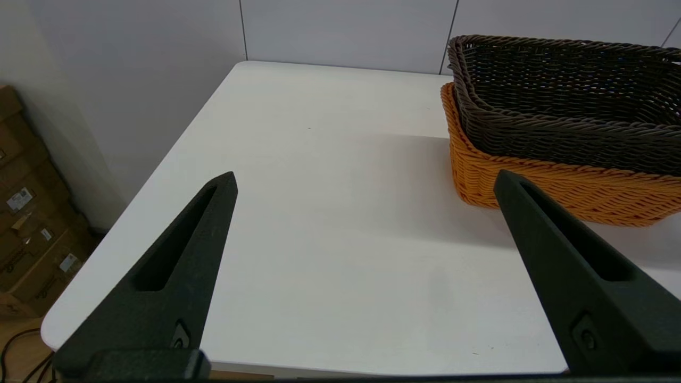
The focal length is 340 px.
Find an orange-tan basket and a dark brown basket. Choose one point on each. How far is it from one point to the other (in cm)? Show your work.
Orange-tan basket: pixel (618, 197), depth ≈ 35.0 cm
Dark brown basket: pixel (571, 101), depth ≈ 45.6 cm
Gap across the image ≈ 13.0 cm
Depth gap = 45.6 − 35.0 = 10.6 cm
Total distance = √(gap across the image² + depth gap²) = √(13.0² + 10.6²) = 16.8 cm
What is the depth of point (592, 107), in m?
0.458
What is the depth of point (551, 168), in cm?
33.2
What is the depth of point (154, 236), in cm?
33.3
